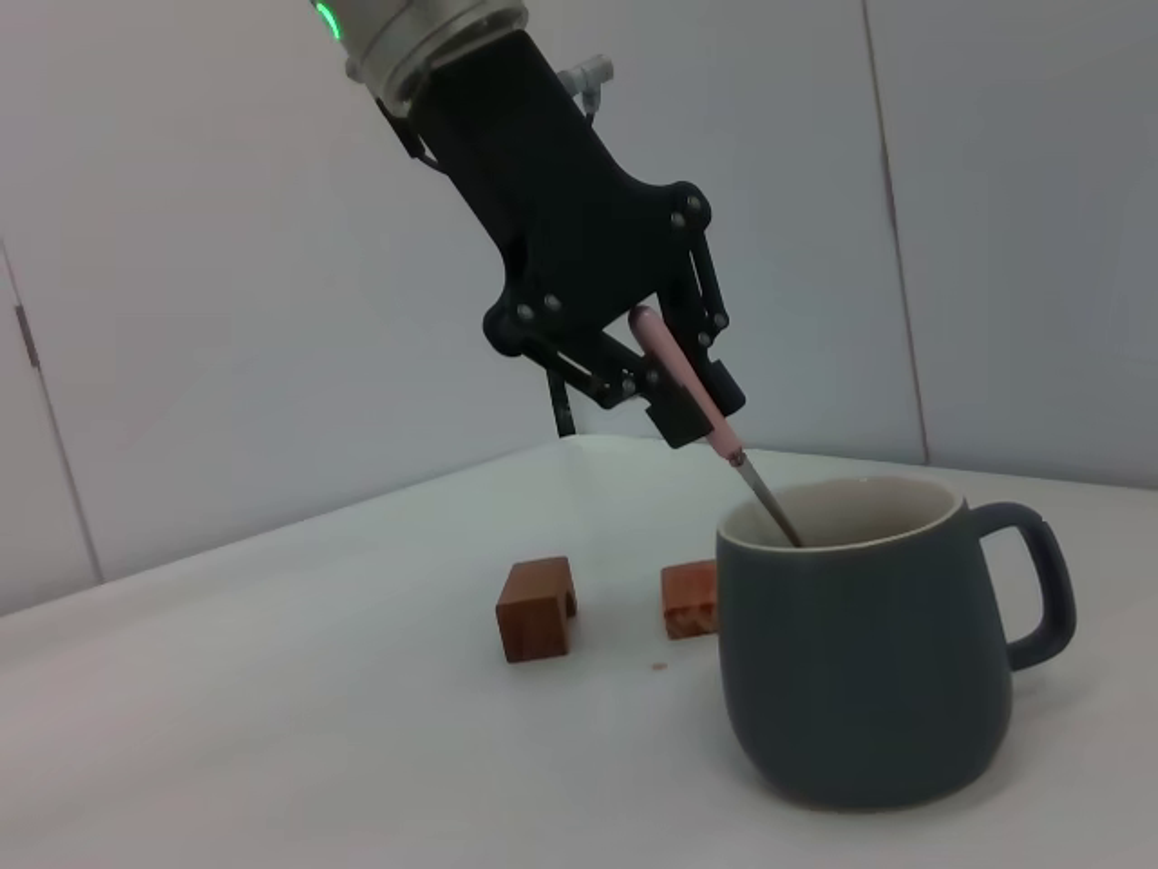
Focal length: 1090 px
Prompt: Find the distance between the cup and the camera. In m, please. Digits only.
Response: 0.333

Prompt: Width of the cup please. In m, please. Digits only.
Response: 0.127

